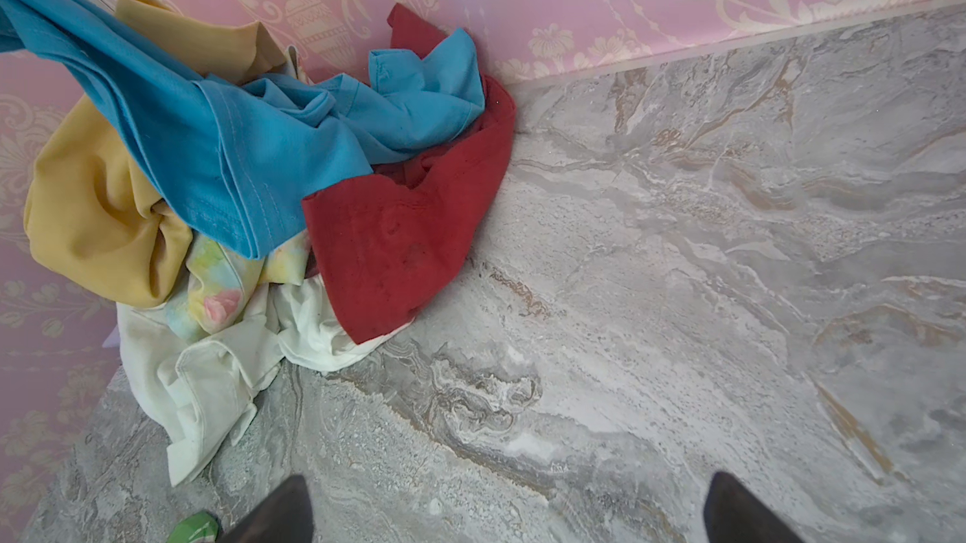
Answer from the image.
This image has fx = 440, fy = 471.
The approach depth from the fingertips to the cloth located at (254, 141) is about twenty-two centimetres.
The cloth located at (254, 141) lies to the gripper's left.
